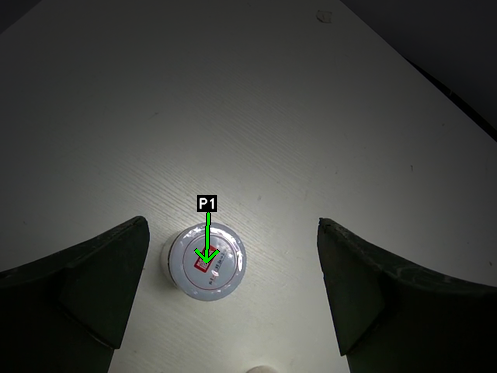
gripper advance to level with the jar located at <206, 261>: 25mm
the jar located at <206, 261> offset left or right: 23mm left
